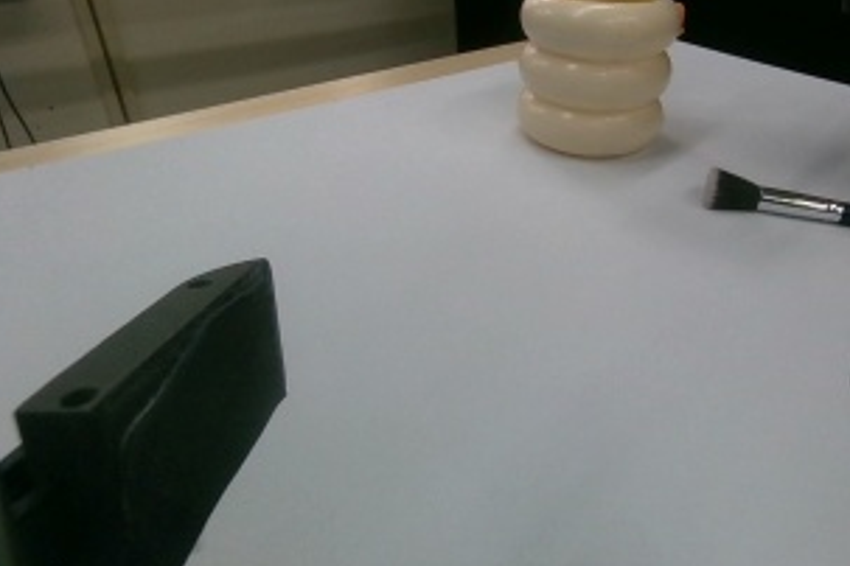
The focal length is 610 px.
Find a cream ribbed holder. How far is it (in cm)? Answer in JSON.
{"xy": [596, 65], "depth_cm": 37.5}
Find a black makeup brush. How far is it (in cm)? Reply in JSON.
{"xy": [837, 208], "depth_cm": 34.4}
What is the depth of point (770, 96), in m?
0.54
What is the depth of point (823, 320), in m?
0.27
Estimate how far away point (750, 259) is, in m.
0.31
